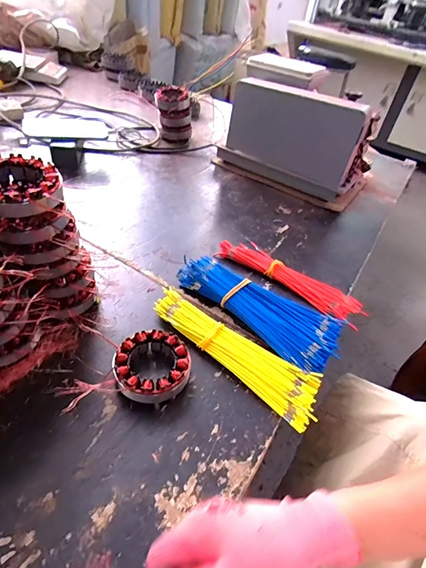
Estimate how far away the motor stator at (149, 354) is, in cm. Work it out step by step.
Endpoints: (112, 368), (191, 368)
True size ~ 9.4 cm
Size in pixels = 191 - 112 = 79 px
Focal length ~ 360 px
Distance from the camera = focal length * true size / size in pixels = 360 * 9.4 / 79 = 42.8 cm
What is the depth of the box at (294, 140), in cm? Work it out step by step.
Endpoints: (232, 103), (362, 141)
True size ~ 31.0 cm
Size in pixels = sqrt((362 - 232)**2 + (141 - 103)**2) = 135 px
Distance from the camera = focal length * true size / size in pixels = 360 * 31.0 / 135 = 82.7 cm
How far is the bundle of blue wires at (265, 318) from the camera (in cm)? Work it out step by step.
Endpoints: (177, 273), (337, 350)
True size ~ 25.6 cm
Size in pixels = sqrt((337 - 177)**2 + (350 - 273)**2) = 178 px
Distance from the camera = focal length * true size / size in pixels = 360 * 25.6 / 178 = 51.8 cm
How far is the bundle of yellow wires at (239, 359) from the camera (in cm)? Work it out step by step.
Endpoints: (164, 292), (317, 420)
True size ~ 25.8 cm
Size in pixels = sqrt((317 - 164)**2 + (420 - 292)**2) = 199 px
Distance from the camera = focal length * true size / size in pixels = 360 * 25.8 / 199 = 46.7 cm
